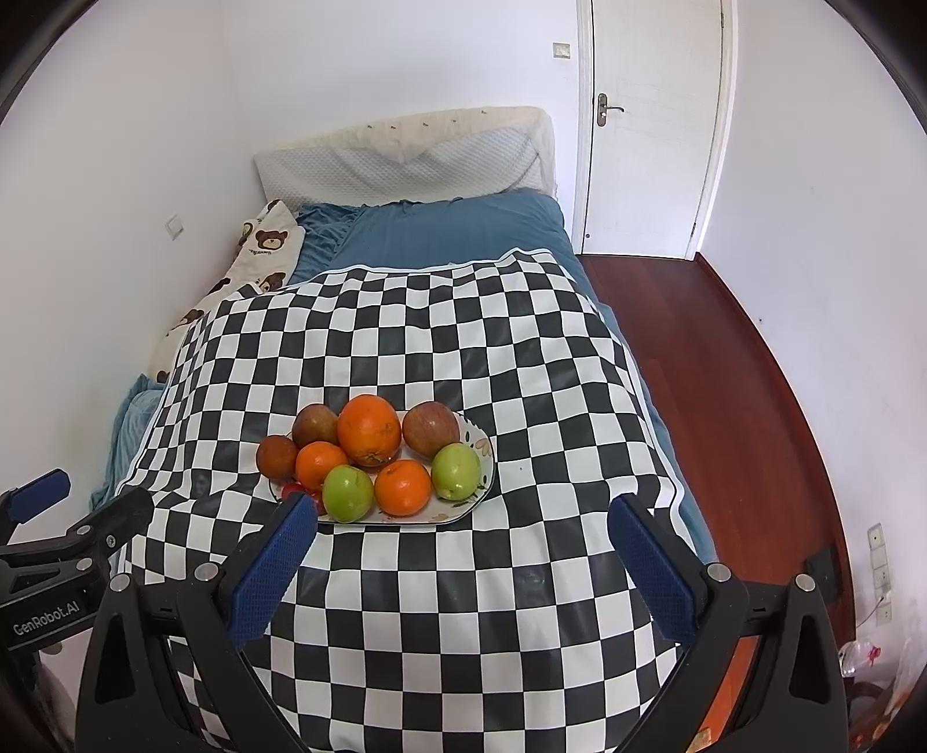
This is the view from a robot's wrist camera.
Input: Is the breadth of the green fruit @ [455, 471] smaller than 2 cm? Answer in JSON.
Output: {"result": false}
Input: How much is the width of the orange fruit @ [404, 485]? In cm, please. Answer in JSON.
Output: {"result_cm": 6.1}
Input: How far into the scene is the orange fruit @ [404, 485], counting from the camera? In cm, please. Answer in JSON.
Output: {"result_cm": 35.1}
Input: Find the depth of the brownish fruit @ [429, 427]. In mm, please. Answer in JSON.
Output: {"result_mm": 392}
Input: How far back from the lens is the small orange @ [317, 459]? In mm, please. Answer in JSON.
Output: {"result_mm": 366}
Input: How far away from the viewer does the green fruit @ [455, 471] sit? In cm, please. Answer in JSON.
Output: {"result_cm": 36.2}
